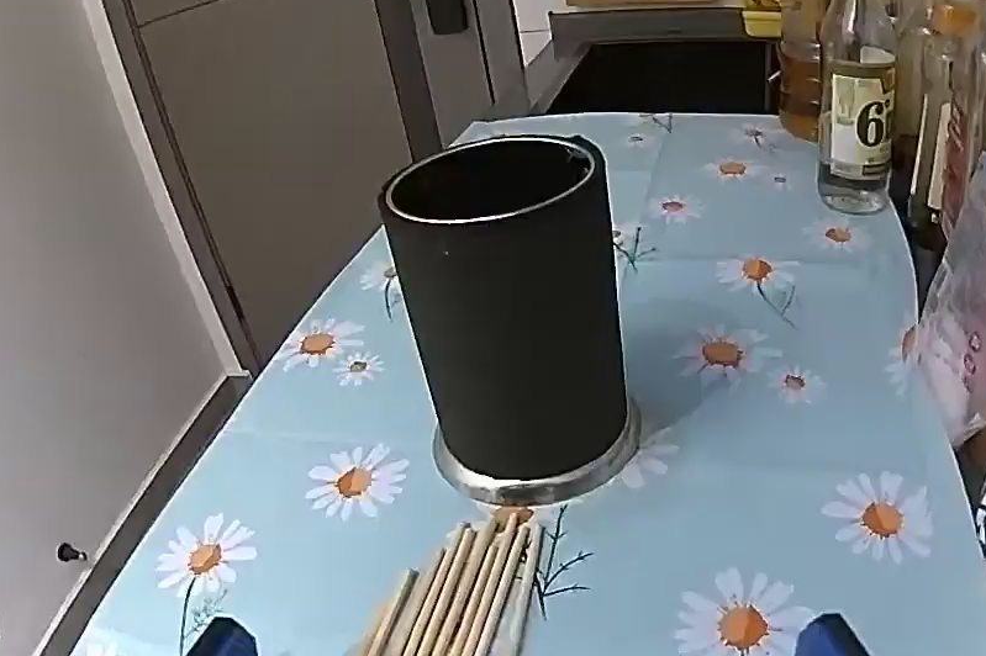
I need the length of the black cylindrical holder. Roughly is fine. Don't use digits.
Twenty centimetres.
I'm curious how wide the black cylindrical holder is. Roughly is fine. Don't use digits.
Ten centimetres.
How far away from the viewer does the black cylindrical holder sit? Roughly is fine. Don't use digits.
Thirty-one centimetres.
